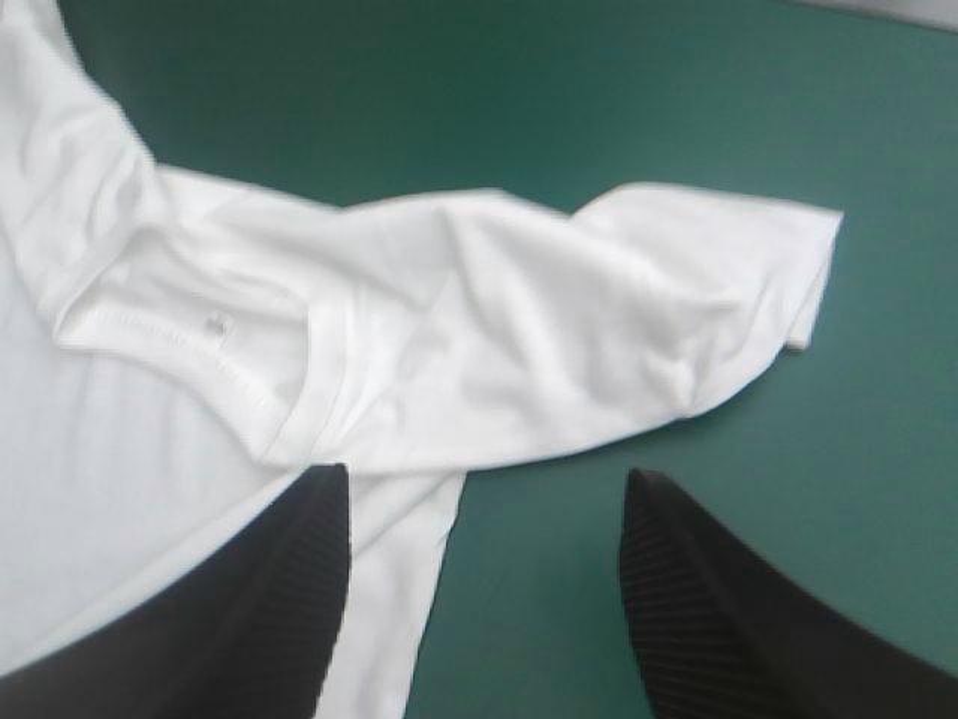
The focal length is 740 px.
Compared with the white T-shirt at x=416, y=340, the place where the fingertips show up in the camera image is lower.
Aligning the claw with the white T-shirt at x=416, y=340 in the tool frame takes 3.1 centimeters left and 6.0 centimeters down.
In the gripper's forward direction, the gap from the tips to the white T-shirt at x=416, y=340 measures 22.8 centimeters.
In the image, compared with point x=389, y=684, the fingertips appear higher.
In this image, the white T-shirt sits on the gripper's left.
